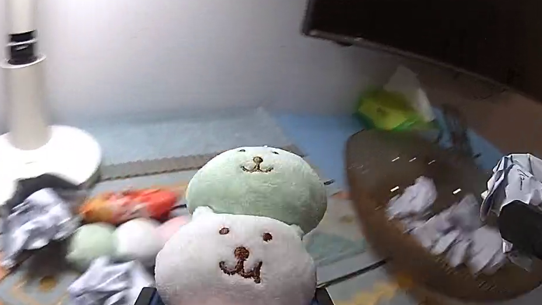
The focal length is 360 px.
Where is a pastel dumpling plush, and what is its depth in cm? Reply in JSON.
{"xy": [262, 181], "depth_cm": 11.9}
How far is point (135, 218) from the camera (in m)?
0.281
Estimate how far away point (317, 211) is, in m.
0.127
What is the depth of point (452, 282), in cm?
24.2
